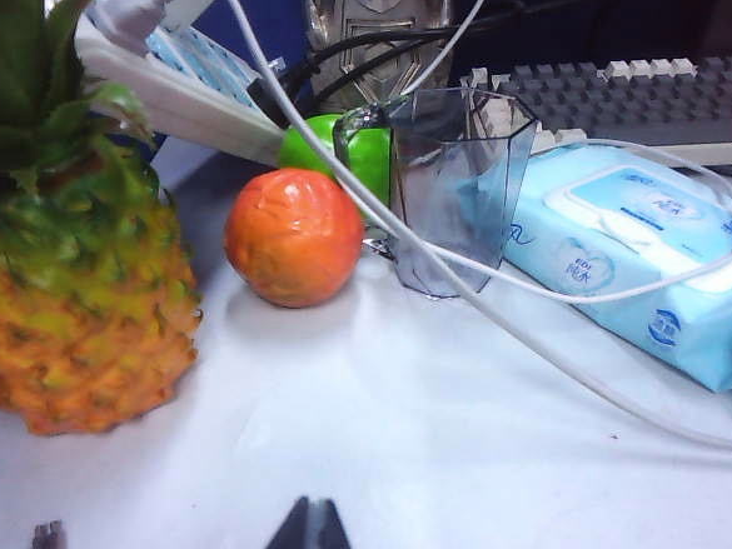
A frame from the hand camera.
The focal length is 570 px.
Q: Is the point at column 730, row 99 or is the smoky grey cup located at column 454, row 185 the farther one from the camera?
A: the point at column 730, row 99
